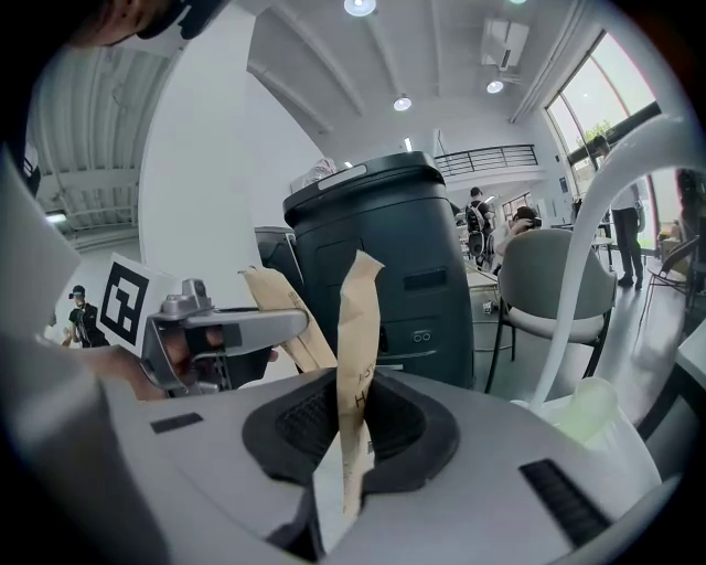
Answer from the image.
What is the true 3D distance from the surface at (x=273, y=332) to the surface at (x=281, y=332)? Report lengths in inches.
0.3
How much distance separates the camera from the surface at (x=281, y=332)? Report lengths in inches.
5.4
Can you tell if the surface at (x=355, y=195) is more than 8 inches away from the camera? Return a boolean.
true
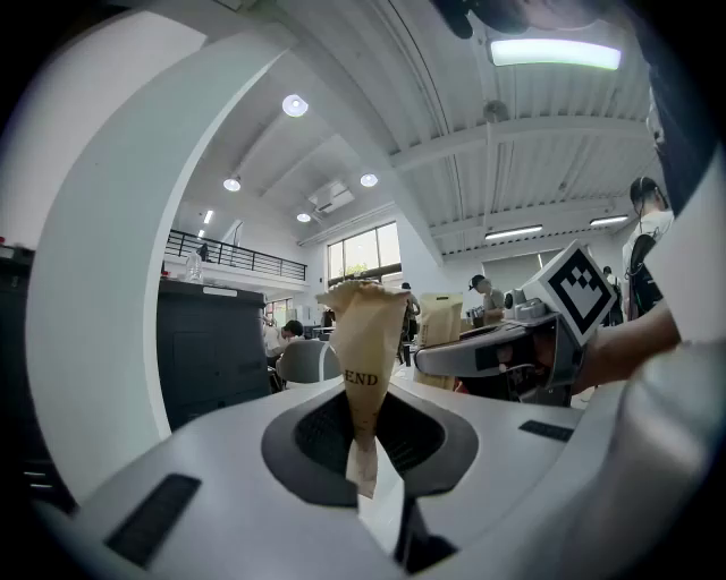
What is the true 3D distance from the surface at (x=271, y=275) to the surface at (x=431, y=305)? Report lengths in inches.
261.4
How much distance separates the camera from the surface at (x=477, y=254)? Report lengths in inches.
164.0
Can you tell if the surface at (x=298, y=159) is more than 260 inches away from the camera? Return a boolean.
false
